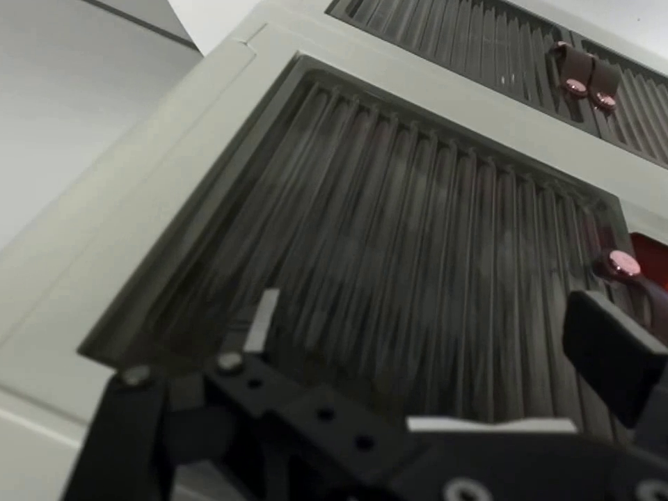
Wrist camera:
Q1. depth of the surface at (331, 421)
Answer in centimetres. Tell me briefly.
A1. 9.0 centimetres, roughly.

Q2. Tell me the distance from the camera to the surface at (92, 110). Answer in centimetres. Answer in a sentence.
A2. The depth is 67.6 centimetres.

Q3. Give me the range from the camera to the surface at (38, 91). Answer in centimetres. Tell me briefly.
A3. Approximately 66.0 centimetres.

